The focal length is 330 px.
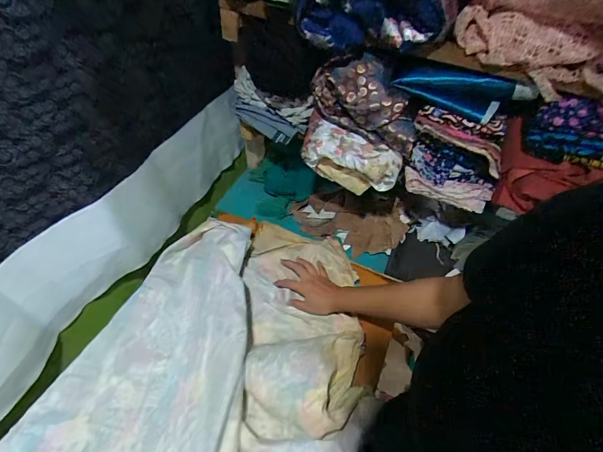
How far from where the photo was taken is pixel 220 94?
2.804 ft

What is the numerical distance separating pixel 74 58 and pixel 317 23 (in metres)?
0.389

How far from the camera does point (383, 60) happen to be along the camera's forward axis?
59.8 cm

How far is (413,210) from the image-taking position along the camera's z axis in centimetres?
93.8

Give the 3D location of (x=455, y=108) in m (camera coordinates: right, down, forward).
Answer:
(0.287, -0.219, 0.615)

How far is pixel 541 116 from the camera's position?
559mm

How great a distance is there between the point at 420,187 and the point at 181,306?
543 mm

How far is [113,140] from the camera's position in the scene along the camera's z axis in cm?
61.2

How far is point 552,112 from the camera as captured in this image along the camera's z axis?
1.817ft

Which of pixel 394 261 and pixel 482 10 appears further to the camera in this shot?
pixel 394 261

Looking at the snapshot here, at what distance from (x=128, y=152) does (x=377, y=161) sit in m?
0.498

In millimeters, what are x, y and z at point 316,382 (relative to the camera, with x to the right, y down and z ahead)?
(23, 233, 487)

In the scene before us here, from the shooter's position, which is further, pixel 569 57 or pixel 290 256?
pixel 290 256

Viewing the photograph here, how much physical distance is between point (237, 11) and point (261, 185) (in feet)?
1.533

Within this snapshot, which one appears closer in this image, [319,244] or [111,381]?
[111,381]

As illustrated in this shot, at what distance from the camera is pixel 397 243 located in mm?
881

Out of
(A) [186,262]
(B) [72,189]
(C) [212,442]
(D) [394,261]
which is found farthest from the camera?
(D) [394,261]

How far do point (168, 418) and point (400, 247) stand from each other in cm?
65.5

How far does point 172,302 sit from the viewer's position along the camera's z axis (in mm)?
640

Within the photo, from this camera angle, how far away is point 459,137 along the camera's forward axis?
624mm

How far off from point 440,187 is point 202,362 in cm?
57.1

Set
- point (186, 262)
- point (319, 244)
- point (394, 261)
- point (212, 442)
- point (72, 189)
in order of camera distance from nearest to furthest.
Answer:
point (212, 442) < point (72, 189) < point (186, 262) < point (319, 244) < point (394, 261)

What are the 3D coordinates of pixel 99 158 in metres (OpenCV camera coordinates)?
(-0.370, -0.124, 0.602)
